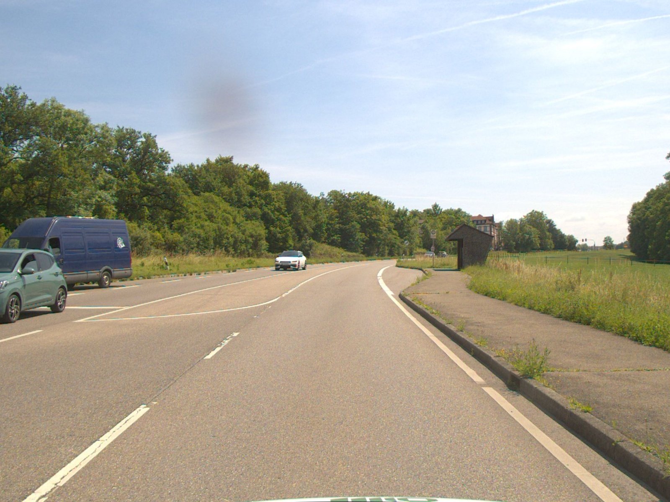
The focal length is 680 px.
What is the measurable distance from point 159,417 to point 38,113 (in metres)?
46.3

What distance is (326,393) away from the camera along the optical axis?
24.1ft

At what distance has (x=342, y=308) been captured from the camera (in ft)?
59.5

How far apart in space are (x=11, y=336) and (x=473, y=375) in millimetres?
8360

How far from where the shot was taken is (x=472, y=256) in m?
46.9

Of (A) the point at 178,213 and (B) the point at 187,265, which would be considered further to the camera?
(A) the point at 178,213

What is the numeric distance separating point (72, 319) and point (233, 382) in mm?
8545

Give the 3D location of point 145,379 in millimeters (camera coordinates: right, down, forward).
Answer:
(-2261, 1457, 8111)

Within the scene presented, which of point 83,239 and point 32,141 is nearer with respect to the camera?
point 83,239

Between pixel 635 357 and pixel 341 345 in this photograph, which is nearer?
pixel 635 357

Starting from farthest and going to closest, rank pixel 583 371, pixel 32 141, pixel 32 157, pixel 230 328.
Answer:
pixel 32 141 → pixel 32 157 → pixel 230 328 → pixel 583 371

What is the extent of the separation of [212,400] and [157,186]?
58152 mm

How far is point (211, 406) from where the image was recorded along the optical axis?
21.8ft

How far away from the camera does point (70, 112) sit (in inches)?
1978

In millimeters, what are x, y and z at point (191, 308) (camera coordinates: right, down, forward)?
(-3767, 1454, 17869)

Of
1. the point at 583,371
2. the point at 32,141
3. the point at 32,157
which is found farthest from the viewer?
the point at 32,141

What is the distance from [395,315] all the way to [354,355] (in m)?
6.42

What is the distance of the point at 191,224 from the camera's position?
221 feet

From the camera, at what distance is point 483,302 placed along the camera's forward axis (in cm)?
1737

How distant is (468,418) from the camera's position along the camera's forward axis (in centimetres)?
621

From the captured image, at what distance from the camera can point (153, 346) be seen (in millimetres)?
10943

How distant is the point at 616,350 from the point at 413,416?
13.2ft

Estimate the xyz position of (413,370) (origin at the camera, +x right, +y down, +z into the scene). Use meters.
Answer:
(1.03, 1.49, 8.83)
